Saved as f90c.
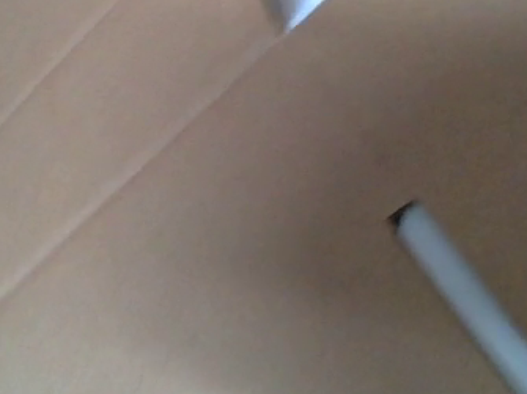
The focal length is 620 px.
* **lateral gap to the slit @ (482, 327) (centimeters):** right 4
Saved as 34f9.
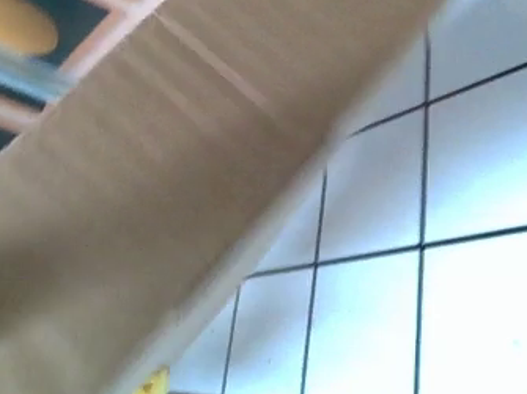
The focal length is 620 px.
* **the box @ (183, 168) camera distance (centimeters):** 14
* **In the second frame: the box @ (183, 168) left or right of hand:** left
